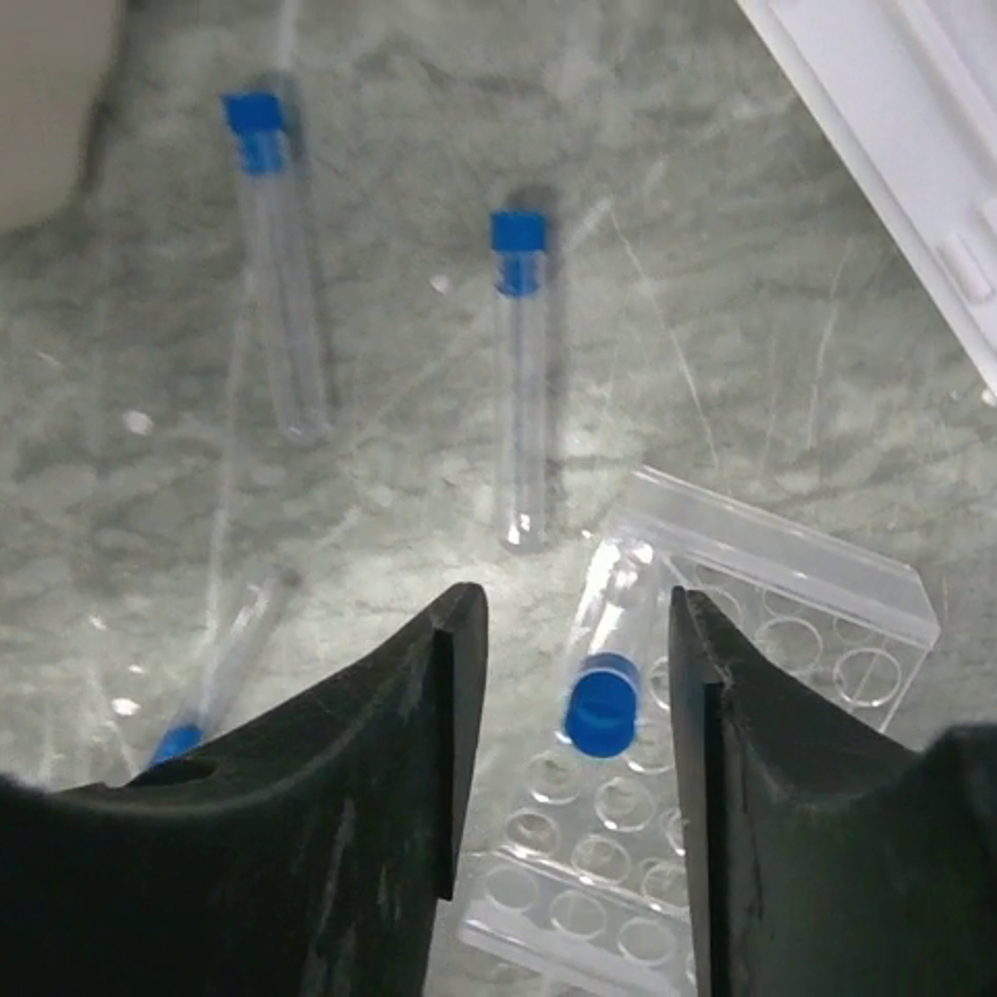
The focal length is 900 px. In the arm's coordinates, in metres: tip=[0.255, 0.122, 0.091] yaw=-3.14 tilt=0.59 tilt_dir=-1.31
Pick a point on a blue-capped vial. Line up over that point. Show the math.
Blue-capped vial: pixel (605, 686)
Going straight down, the gripper lands at: (646, 470)
Error right in the image ≈ 0.004 m
Error up in the image ≈ -0.015 m
Image right, in the arm's axes = (cos(yaw), sin(yaw)) = (cos(-3.14), sin(-3.14)) = (-1.000, -0.002)
Image up, in the arm's axes = (-sin(yaw), cos(yaw)) = (0.002, -1.000)
Move = error right × image right + error up × image up = 0.004 × (-1.000, -0.002) + (-0.015) × (0.002, -1.000) = (-0.004, 0.015) m
Target = tip + move = (0.255, 0.122) + (-0.004, 0.015) = (0.251, 0.137) m
Distance to move = √((-0.004)² + 0.015²) = 0.016 m
Lined up before the move (within 0.02 m)? 0.016 < 0.02, so yes
